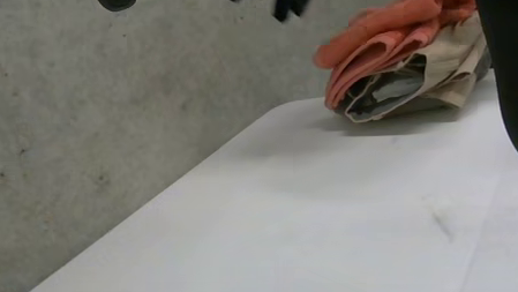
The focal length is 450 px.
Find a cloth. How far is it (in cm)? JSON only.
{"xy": [383, 36], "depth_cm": 60.6}
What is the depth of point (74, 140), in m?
0.667
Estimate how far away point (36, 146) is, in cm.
62.5
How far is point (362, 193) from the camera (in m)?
0.516
